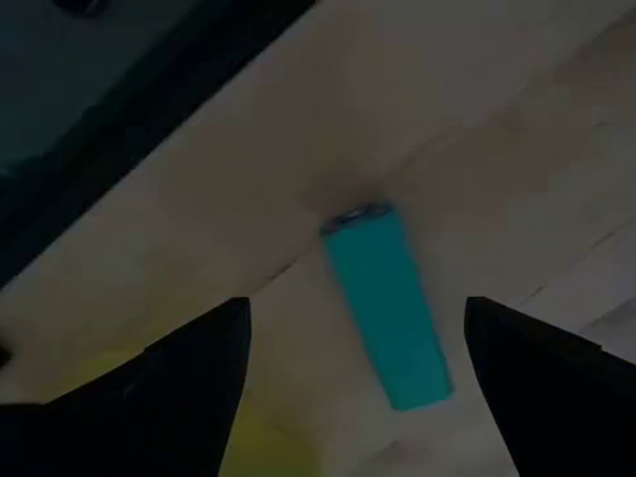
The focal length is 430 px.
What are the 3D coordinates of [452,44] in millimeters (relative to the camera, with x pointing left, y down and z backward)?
(-39, -56, -124)

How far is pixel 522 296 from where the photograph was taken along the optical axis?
0.156 metres

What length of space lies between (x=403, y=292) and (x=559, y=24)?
9.0 centimetres

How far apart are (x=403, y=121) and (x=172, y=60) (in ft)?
0.227

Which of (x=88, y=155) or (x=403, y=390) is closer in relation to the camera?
(x=88, y=155)

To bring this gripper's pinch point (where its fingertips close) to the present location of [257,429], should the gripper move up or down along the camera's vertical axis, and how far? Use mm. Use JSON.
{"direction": "down", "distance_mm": 58}

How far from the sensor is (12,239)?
14.0 centimetres

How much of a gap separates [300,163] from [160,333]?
8.0 cm

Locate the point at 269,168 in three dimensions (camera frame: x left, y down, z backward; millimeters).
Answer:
(15, -22, -135)

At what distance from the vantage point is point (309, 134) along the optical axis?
13.1cm

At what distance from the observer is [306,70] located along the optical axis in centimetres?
12.5

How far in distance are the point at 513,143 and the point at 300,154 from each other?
0.067 meters

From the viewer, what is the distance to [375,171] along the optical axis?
13.7 centimetres

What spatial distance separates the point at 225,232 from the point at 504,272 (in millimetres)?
98

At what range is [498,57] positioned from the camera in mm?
125

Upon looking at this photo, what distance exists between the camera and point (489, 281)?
0.153m

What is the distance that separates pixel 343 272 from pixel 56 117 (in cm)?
9.7

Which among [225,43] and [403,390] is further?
[403,390]

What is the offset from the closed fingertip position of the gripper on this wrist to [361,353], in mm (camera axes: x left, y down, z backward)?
(-5, 24, -53)

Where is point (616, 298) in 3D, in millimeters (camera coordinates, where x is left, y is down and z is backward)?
(-111, 22, -158)

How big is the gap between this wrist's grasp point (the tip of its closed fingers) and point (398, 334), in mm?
39

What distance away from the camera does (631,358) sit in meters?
0.168

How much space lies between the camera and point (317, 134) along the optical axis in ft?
0.431

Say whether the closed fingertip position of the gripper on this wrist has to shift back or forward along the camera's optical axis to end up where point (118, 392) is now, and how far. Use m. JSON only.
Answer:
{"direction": "back", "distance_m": 0.049}
